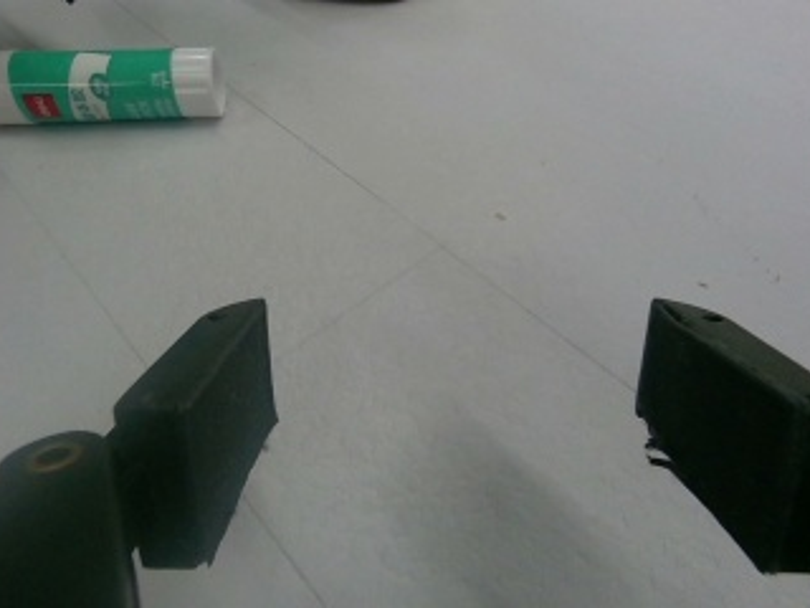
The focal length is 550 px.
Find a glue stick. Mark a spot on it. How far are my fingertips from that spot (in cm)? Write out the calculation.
Where the fingertips would meet: at (450, 335), depth ≈ 11.2 cm
Glue stick: at (6, 87), depth ≈ 19.5 cm
Ahead = object depth − fingertip depth = 19.5 − 11.2 = 8.3 cm
Right of the fingertips ≈ -15.2 cm
Down from the fingertips ≈ -8.4 cm
Distance = √(ahead² + right² + down²) = √(8.3² + (-15.2)² + (-8.4)²) = 19.2 cm
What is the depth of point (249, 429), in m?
0.088
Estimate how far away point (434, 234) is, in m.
0.183
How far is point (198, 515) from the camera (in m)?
0.069
